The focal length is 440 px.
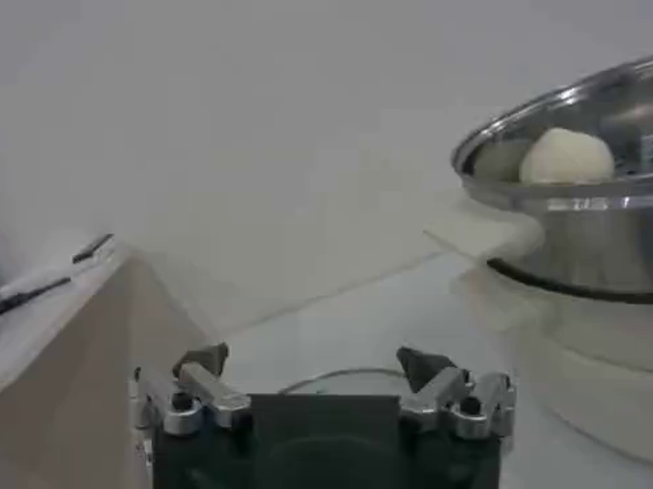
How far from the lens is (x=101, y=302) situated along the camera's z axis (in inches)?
26.87

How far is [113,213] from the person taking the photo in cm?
64.5

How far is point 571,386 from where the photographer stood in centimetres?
32.5

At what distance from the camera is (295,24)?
58.6cm

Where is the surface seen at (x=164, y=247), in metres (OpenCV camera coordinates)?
(-0.253, 0.005, 0.667)

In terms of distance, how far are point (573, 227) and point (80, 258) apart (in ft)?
1.96

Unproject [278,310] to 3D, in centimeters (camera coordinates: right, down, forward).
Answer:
(-7.9, 10.7, 71.0)

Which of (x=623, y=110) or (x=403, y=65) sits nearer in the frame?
(x=623, y=110)

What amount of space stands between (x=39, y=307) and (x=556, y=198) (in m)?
0.55

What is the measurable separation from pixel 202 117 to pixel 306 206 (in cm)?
19.7

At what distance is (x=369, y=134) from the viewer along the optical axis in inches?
25.07

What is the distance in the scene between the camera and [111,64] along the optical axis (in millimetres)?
586

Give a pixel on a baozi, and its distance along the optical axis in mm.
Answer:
(564, 156), 399 mm

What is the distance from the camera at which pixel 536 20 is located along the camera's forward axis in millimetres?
601

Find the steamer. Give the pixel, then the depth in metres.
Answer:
[615, 253], 0.247 metres

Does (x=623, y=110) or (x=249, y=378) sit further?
(x=249, y=378)

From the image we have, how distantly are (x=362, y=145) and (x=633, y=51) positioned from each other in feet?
1.25

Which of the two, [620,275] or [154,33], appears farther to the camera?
[154,33]

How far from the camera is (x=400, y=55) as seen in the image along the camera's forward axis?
60.5 centimetres
